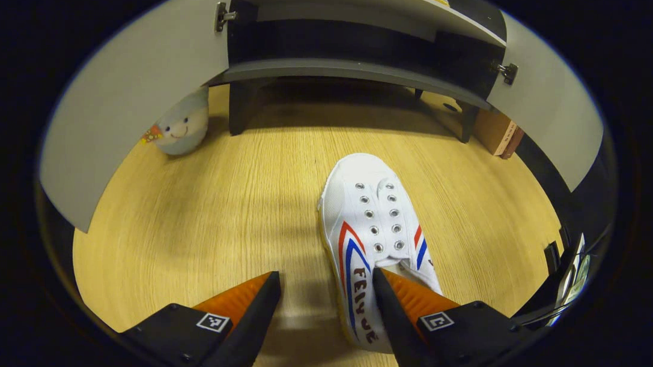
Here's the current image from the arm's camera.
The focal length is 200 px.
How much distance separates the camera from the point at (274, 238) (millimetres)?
174 millimetres
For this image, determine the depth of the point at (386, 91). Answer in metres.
0.459 metres
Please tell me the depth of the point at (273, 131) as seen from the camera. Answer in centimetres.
27.9 centimetres
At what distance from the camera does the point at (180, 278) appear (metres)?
0.126 metres
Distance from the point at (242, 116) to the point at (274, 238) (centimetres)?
21.2 centimetres
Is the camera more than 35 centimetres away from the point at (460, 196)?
no
